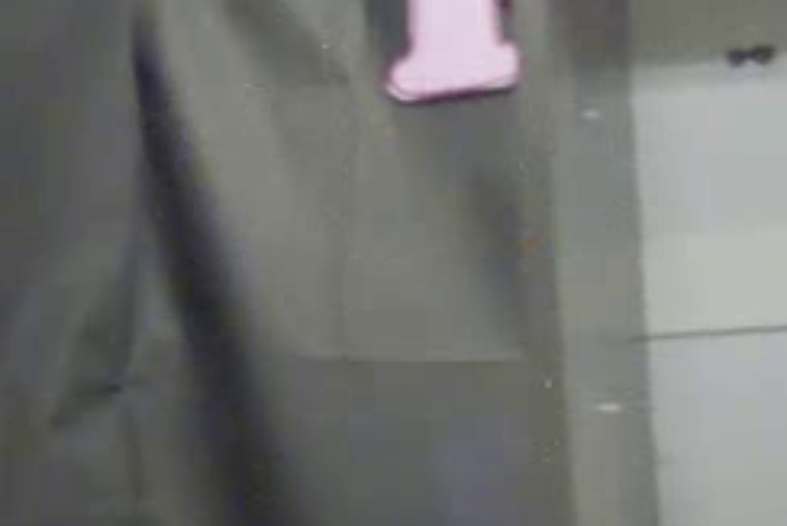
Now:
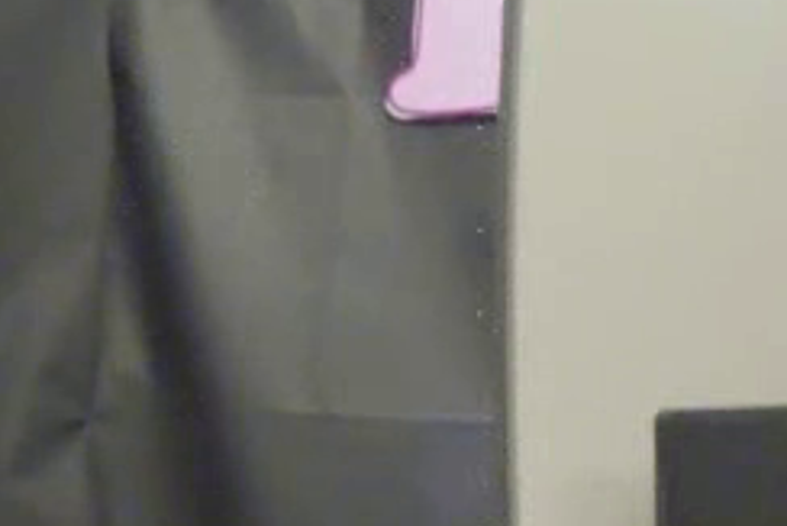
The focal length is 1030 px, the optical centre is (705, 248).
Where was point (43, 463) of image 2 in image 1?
[80, 420]
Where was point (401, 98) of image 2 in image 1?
[403, 81]
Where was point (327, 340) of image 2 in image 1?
[361, 306]
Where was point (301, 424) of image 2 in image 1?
[326, 369]
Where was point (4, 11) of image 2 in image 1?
[33, 7]
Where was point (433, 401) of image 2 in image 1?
[454, 344]
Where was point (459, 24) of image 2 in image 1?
[452, 16]
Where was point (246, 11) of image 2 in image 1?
[258, 16]
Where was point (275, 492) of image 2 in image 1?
[315, 460]
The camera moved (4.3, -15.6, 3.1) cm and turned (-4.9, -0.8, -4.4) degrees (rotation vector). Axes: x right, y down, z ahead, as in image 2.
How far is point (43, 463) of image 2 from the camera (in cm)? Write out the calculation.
In image 1: (80, 420)
Lens distortion: too large to triangulate
Depth by eye ≈ 90.5 cm
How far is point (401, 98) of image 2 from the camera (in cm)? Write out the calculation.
In image 1: (403, 81)
Lens distortion: too large to triangulate
Depth by eye ≈ 110.6 cm
